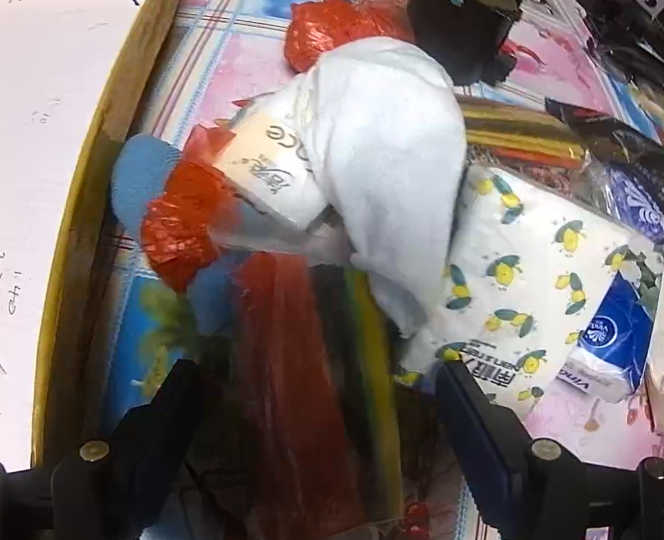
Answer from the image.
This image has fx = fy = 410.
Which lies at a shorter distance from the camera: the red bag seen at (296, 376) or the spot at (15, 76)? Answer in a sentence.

The red bag seen at (296, 376) sits closer.

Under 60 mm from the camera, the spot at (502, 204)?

no

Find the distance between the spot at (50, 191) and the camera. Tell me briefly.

Roughly 138 mm.

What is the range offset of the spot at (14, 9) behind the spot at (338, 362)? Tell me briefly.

By about 56 mm.

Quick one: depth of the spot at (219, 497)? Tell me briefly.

116 mm, roughly.

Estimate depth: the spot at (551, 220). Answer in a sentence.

Its depth is about 99 mm.

